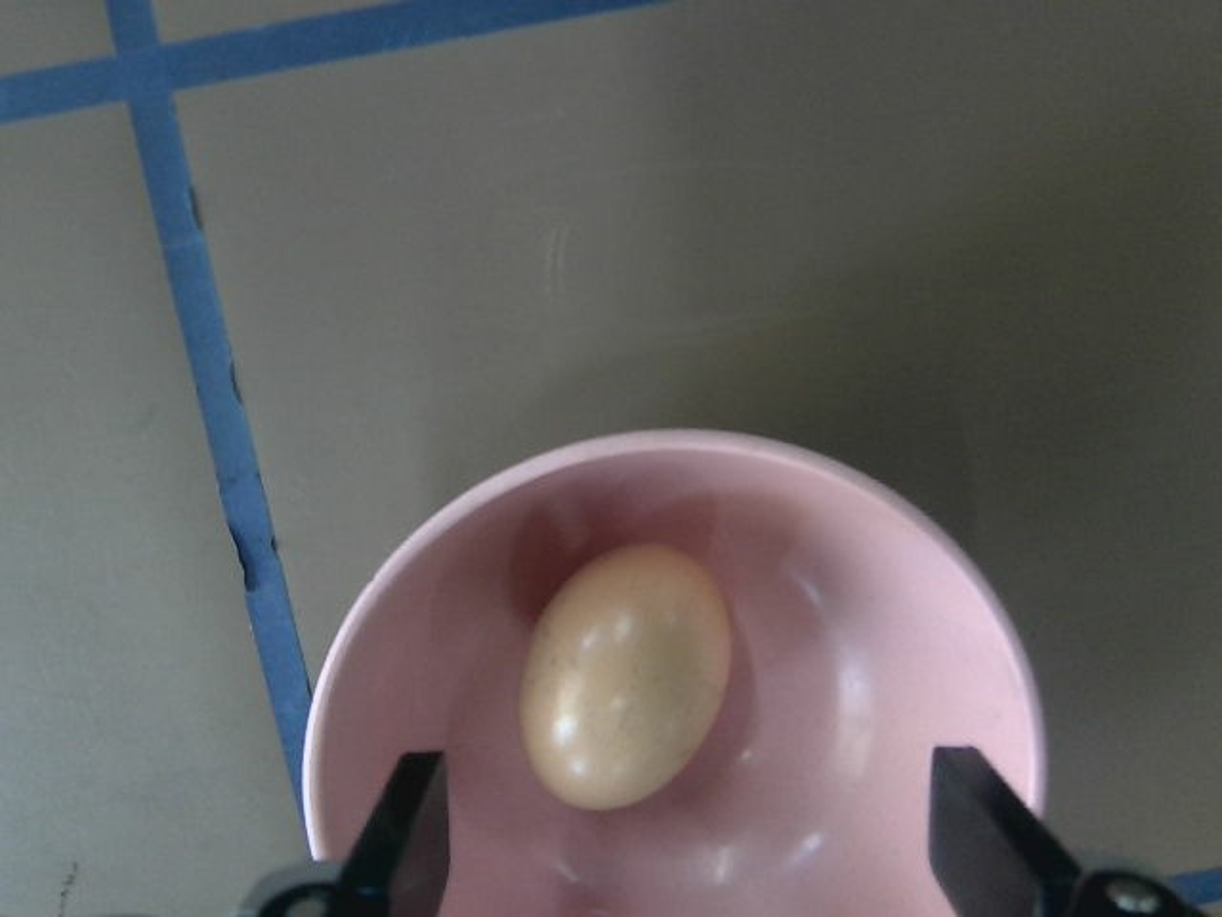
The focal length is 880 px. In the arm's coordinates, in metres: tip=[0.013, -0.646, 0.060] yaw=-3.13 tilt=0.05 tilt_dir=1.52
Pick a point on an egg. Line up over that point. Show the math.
Egg: at (625, 673)
Going straight down, the gripper lands at: (676, 725)
Error right in the image ≈ -0.011 m
Error up in the image ≈ 0.012 m
Image right, in the arm's axes = (cos(yaw), sin(yaw)) = (cos(-3.13), sin(-3.13)) = (-1.000, -0.012)
Image up, in the arm's axes = (-sin(yaw), cos(yaw)) = (0.012, -1.000)
Move = error right × image right + error up × image up = -0.011 × (-1.000, -0.012) + 0.012 × (0.012, -1.000) = (0.011, -0.012) m
New position = tip + move = (0.013, -0.646) + (0.011, -0.012) = (0.024, -0.658) m
Length of the move = √(0.011² + (-0.012)²) = 0.016 m
Lined up to begin with (within 0.02 m)? 0.016 < 0.02, so yes
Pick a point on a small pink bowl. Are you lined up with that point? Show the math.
Small pink bowl: at (875, 648)
Going straight down, the gripper lands at: (676, 725)
Error right in the image ≈ 0.043 m
Error up in the image ≈ 0.014 m
Image right, in the arm's axes = (cos(yaw), sin(yaw)) = (cos(-3.13), sin(-3.13)) = (-1.000, -0.012)
Image up, in the arm's axes = (-sin(yaw), cos(yaw)) = (0.012, -1.000)
Move = error right × image right + error up × image up = 0.043 × (-1.000, -0.012) + 0.014 × (0.012, -1.000) = (-0.043, -0.015) m
New position = tip + move = (0.013, -0.646) + (-0.043, -0.015) = (-0.030, -0.661) m
Length of the move = √((-0.043)² + (-0.015)²) = 0.046 m
Lined up (within 0.02 m)? 0.046 ≥ 0.02, so no
